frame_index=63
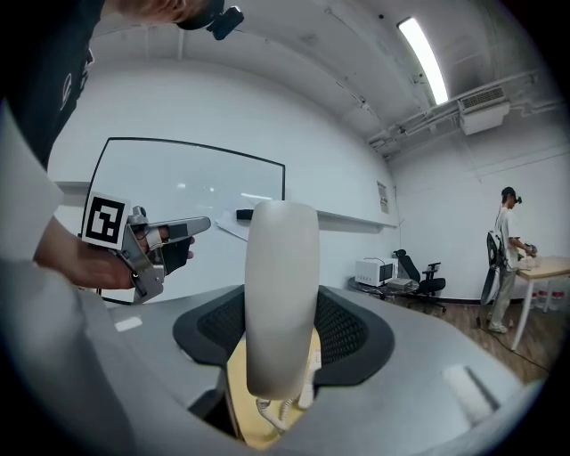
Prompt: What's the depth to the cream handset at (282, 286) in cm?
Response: About 7.6 cm.

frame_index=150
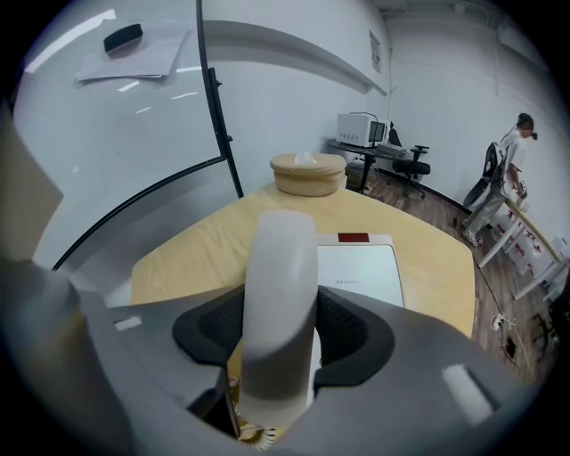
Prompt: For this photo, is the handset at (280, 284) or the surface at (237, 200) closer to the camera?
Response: The handset at (280, 284).

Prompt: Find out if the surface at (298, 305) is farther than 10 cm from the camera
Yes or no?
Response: No.

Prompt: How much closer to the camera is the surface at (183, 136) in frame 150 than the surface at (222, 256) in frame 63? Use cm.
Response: 32.6 cm.

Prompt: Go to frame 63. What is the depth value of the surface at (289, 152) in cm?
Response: About 113.3 cm.

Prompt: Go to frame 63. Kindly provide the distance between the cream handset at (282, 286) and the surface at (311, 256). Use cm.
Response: About 2.6 cm.

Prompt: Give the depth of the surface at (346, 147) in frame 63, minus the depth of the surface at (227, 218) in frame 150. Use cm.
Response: 130.7 cm.

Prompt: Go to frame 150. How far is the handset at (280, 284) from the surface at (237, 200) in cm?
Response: About 35.7 cm.

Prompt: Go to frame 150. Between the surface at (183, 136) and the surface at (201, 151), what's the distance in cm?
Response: About 7.8 cm.

